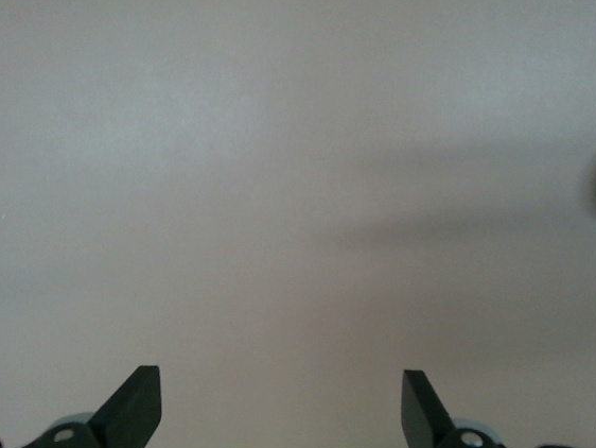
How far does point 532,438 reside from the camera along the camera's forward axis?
630 mm

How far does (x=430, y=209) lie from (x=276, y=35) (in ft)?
1.006

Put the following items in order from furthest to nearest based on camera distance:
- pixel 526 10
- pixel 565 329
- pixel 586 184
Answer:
1. pixel 565 329
2. pixel 586 184
3. pixel 526 10

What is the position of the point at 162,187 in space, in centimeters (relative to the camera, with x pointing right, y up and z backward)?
(-18.3, 4.9, -56.4)

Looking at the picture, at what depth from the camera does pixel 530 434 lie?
2.064ft

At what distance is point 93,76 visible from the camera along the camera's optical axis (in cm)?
53.7

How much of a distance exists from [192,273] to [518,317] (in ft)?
1.585

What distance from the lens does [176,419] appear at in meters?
0.631

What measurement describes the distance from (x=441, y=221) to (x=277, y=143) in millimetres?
252

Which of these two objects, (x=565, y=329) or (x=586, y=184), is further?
(x=565, y=329)

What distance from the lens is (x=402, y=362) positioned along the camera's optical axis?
2.004 ft

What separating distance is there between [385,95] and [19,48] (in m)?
0.469

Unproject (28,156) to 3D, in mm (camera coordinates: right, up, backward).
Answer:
(-360, 90, -556)

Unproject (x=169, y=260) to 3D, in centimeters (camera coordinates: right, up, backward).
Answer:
(-18.2, -5.2, -58.3)

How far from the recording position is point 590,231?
1.881ft

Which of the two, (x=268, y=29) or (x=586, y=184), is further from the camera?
(x=586, y=184)

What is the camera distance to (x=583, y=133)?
1.802ft

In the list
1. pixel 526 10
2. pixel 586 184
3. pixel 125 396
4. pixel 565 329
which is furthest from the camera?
pixel 565 329

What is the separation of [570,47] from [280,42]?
14.78 inches

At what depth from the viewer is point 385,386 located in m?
0.618

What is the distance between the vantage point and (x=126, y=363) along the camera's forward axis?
61.3cm

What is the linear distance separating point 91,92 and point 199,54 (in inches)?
5.89

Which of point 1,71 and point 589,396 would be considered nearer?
point 1,71
